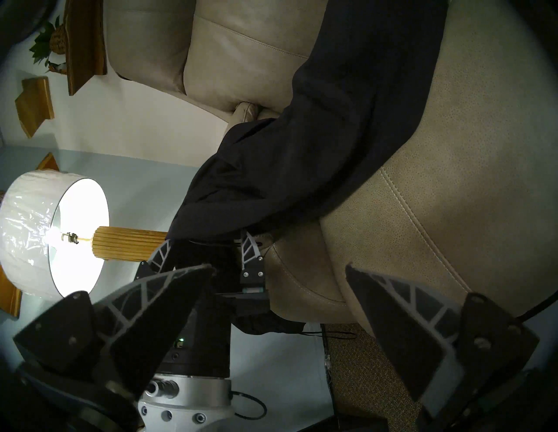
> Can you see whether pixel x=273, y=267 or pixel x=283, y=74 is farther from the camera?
pixel x=283, y=74
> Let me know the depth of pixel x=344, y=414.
837mm
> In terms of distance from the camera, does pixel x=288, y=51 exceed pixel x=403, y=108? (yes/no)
yes
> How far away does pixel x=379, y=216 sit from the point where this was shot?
232mm
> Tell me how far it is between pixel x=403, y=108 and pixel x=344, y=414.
1272mm
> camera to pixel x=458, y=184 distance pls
152mm
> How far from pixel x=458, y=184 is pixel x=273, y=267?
256mm
